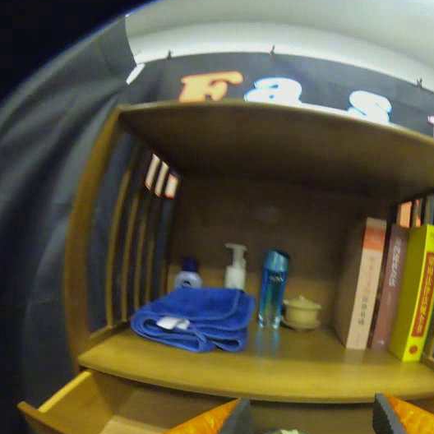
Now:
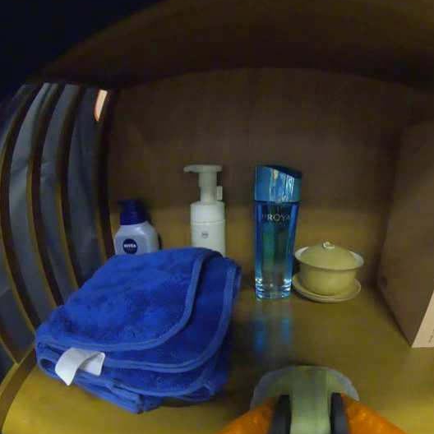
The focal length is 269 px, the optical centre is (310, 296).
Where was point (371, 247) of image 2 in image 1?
[329, 301]
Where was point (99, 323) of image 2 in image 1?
[185, 308]
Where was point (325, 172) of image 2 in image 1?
[303, 255]
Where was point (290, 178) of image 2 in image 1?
[284, 258]
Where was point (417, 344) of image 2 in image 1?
[349, 346]
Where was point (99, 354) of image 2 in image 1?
[186, 320]
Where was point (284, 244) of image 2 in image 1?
[278, 296]
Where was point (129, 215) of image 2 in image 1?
[188, 265]
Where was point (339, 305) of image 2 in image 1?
[307, 332]
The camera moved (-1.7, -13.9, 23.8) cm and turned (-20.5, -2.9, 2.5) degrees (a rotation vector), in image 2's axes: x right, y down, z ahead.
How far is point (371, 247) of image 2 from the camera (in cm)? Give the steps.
Match in image 1: (329, 301)
Lens distortion: too large to triangulate
Estimated depth ~ 40.2 cm
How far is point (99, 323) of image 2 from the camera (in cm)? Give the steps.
Match in image 1: (185, 308)
Lens distortion: too large to triangulate
Estimated depth ~ 16.4 cm
